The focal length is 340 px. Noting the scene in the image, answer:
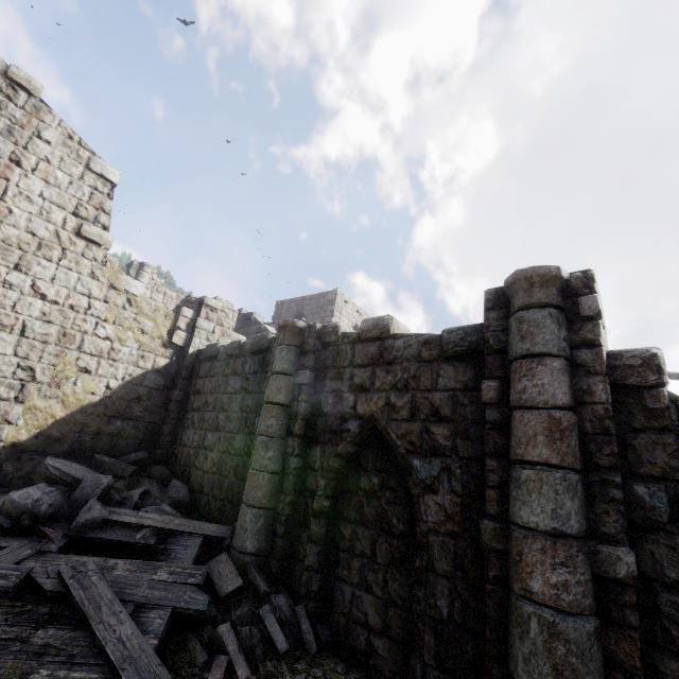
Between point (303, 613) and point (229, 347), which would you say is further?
point (229, 347)

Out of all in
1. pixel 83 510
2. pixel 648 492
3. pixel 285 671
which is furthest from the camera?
pixel 83 510

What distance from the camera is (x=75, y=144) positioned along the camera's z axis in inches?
353

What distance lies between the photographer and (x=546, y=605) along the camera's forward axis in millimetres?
3129

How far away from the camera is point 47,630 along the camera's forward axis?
4008 millimetres

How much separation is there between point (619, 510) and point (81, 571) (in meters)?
6.64

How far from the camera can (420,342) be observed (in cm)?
562

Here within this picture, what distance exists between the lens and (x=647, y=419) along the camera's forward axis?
3.58 metres

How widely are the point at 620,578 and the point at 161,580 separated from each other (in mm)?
5696

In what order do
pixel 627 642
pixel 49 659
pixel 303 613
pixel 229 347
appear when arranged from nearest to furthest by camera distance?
pixel 627 642
pixel 49 659
pixel 303 613
pixel 229 347

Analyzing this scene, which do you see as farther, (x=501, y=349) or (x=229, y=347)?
(x=229, y=347)

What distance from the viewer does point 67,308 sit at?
8438 millimetres

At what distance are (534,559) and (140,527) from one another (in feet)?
20.5

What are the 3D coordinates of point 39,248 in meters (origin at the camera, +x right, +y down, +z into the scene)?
(-7.19, -2.18, 8.15)

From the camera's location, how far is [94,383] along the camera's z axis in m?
8.70

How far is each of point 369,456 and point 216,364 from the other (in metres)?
5.55

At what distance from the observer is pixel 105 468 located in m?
7.72

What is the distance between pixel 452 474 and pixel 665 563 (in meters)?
2.10

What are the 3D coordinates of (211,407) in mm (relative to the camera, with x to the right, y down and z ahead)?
(-3357, 1797, 8914)

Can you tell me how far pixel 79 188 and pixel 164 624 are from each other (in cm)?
1000

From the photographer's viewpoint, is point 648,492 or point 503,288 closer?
point 648,492

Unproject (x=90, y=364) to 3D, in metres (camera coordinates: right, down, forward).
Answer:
(-6.36, 0.64, 8.68)

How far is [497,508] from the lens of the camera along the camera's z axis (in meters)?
3.94
